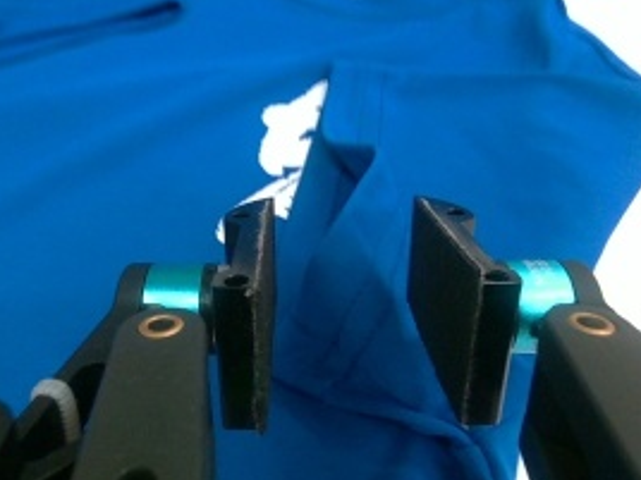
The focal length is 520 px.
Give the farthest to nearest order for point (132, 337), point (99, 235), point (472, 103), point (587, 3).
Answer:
point (587, 3) > point (472, 103) > point (99, 235) > point (132, 337)

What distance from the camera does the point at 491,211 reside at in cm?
14.5

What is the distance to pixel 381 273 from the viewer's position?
123 millimetres

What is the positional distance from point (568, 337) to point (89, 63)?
178mm

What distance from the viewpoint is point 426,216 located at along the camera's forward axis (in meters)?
0.103

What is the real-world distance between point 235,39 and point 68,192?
85 millimetres

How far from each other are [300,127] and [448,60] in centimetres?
6.1

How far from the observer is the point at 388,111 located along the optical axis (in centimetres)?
17.1

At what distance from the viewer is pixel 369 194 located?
0.465 ft

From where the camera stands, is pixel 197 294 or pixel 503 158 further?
pixel 503 158

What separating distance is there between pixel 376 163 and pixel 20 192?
10.6cm

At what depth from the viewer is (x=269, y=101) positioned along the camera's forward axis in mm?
174

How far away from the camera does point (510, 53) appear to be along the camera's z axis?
0.187m

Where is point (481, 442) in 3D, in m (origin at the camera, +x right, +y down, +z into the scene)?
(0.031, 0.039, 0.101)

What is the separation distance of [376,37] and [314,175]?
0.070m

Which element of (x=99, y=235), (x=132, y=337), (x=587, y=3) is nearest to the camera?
(x=132, y=337)

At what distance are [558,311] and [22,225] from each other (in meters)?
0.138

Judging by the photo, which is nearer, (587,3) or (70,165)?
(70,165)

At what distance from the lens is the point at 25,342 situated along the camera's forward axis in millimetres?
124

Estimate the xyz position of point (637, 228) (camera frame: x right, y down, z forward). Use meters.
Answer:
(0.091, -0.003, 0.154)

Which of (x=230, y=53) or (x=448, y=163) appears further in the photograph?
(x=230, y=53)

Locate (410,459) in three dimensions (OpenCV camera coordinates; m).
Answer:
(0.019, 0.047, 0.112)

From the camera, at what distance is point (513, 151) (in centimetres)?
16.1
